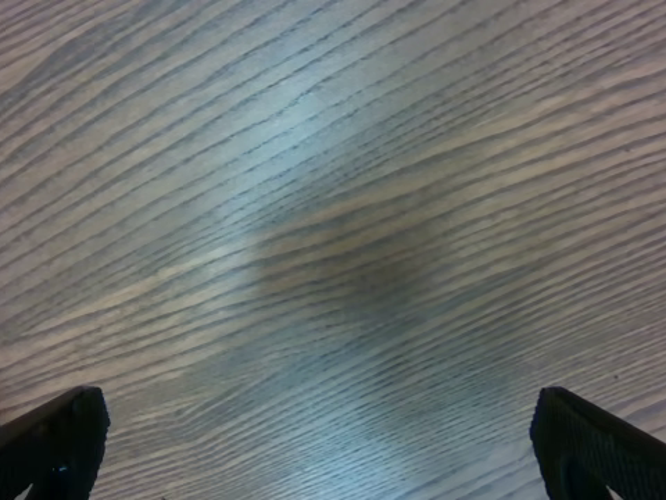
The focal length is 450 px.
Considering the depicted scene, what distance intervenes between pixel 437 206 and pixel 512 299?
6.2cm

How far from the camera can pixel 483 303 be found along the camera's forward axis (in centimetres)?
23.2

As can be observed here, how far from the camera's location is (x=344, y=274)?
0.752 ft

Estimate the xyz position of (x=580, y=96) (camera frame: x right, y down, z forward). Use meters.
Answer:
(0.116, -0.072, 0.216)

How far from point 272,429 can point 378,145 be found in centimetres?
16.0

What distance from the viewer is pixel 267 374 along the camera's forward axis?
23.8 centimetres

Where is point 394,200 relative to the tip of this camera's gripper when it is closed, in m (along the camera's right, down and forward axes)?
(0.035, -0.059, 0.128)

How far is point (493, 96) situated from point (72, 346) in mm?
249

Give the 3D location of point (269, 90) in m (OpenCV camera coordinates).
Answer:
(-0.030, -0.076, 0.214)

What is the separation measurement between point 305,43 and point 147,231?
120mm

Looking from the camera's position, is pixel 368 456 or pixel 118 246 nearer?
pixel 118 246

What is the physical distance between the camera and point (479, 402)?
0.242 meters

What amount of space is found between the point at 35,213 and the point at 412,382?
0.703 ft

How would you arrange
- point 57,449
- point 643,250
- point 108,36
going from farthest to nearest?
point 643,250 → point 108,36 → point 57,449

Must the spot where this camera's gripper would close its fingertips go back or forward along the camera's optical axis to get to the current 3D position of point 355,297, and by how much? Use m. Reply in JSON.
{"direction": "forward", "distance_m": 0.136}

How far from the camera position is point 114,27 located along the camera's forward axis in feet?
0.681

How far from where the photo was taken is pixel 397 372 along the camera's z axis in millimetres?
238

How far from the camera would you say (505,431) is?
245 millimetres

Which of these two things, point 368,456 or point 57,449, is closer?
point 57,449

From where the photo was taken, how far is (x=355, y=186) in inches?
8.73

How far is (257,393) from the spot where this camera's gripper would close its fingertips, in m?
0.155

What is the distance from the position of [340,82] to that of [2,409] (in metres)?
0.253

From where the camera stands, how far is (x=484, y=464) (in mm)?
248

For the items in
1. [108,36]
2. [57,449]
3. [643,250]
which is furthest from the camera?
[643,250]

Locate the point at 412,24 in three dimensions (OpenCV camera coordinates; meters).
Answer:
(0.037, -0.105, 0.209)

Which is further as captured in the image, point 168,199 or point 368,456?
point 368,456

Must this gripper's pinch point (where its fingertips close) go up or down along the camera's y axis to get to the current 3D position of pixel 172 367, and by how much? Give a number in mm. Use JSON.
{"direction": "down", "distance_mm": 28}
